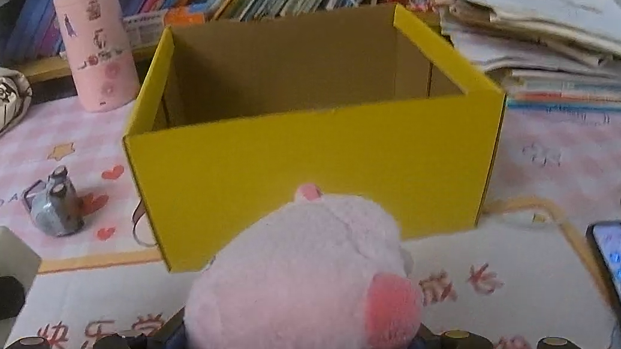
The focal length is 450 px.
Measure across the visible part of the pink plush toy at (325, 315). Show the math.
True size ≈ 6.0 cm
Opposite edges: (184, 315), (421, 315)
Size in the image = 421 - 184 = 237 px
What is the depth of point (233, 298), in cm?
10.9
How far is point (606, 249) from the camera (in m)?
0.289
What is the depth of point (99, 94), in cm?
52.1
